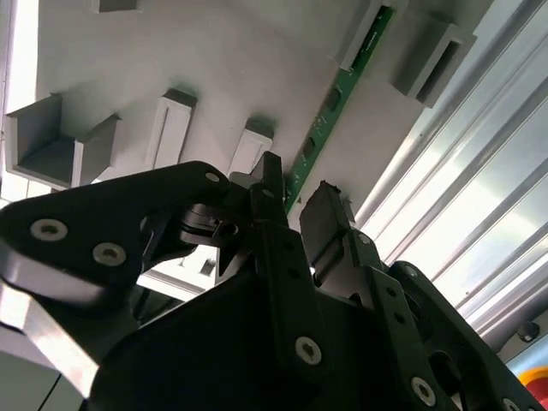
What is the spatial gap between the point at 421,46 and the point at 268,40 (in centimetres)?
7.6

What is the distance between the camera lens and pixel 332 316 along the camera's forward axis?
0.273 feet

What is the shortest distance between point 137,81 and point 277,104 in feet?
0.26

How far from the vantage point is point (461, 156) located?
0.692ft

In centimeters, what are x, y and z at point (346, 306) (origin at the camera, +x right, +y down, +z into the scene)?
(1.9, 2.7, 8.8)

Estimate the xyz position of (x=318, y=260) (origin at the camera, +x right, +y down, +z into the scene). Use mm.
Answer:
(17, 21, 127)

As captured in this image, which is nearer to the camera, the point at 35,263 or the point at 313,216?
the point at 35,263

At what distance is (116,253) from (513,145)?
0.756ft

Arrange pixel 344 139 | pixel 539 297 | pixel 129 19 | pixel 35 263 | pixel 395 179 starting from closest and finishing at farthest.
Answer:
1. pixel 35 263
2. pixel 129 19
3. pixel 344 139
4. pixel 395 179
5. pixel 539 297

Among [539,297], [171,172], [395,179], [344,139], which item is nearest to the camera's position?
[171,172]

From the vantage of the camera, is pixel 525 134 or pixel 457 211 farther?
pixel 457 211

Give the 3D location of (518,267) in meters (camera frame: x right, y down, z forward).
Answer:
(0.189, 0.049, 0.257)

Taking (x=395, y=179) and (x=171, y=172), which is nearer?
(x=171, y=172)

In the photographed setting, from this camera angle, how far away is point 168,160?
0.661 feet

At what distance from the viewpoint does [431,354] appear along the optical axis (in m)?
0.09

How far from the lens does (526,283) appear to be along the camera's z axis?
10.44 inches

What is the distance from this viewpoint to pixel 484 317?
0.29 meters

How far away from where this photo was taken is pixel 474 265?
10.16 inches

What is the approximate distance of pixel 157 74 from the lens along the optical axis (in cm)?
18.2

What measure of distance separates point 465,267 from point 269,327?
24.4 centimetres

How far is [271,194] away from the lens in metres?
0.12

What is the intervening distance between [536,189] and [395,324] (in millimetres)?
206

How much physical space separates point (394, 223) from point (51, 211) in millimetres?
216
